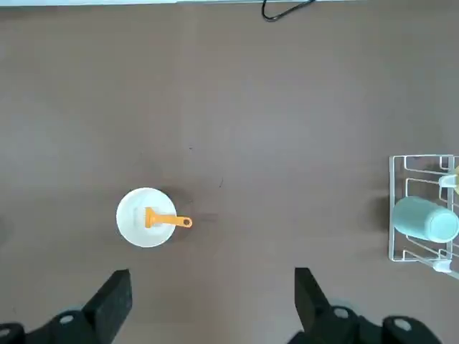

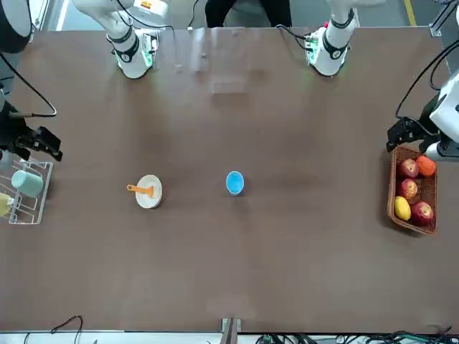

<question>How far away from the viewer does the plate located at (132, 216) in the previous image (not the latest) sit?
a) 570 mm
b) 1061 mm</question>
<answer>a</answer>
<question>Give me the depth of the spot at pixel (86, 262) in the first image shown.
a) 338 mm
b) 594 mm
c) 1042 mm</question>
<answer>b</answer>
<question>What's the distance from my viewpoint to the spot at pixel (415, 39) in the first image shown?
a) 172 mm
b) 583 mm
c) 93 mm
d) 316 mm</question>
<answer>b</answer>
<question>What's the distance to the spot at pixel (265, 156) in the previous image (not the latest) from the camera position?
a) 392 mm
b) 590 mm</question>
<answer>b</answer>
